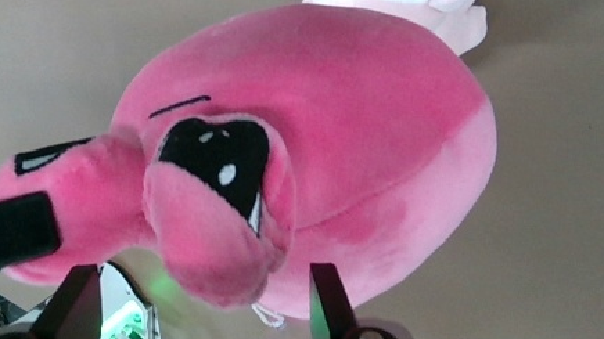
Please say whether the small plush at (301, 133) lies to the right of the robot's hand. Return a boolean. True
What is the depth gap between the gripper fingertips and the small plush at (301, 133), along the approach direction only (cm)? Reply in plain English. The gripper's remaining advance to be level with the small plush at (301, 133) is 1.2 cm.
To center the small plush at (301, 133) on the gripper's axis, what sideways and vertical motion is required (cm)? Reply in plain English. The in-plane displacement from the gripper axis to the small plush at (301, 133) amounts to 3.1 cm to the right and 4.5 cm up.
